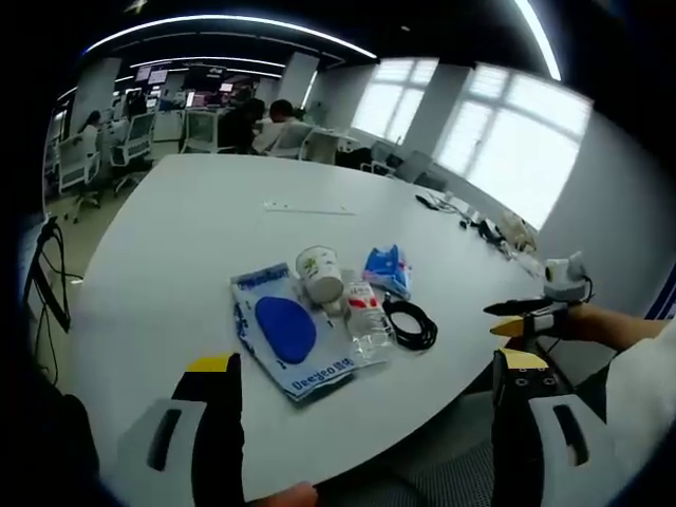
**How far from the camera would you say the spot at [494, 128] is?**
Somewhere near 1.98 metres.

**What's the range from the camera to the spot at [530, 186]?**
Around 1.79 metres.

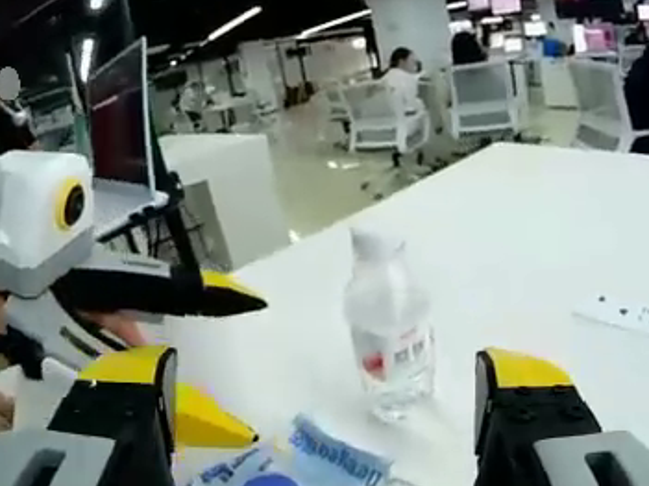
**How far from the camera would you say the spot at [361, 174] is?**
Somewhere near 3.70 metres.

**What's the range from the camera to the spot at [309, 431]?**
Around 0.29 metres.

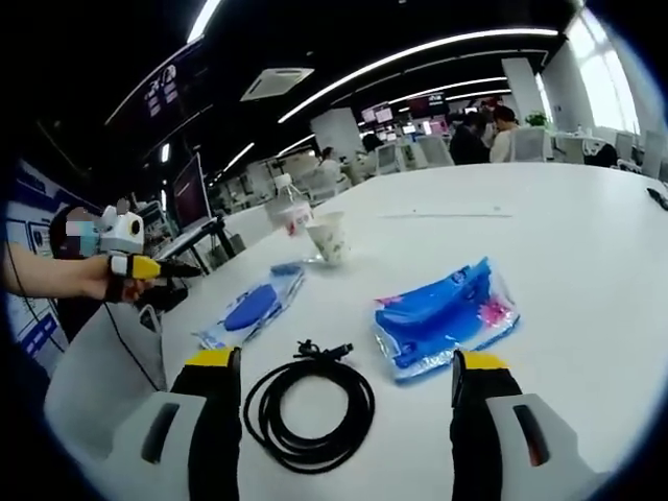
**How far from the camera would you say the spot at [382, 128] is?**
Somewhere near 3.27 metres.

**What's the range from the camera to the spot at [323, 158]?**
Around 2.98 metres.

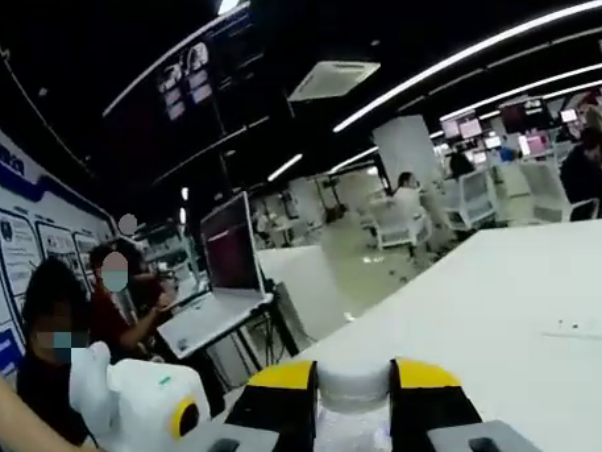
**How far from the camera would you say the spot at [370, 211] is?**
Somewhere near 3.05 metres.

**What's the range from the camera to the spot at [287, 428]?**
Around 0.06 metres.

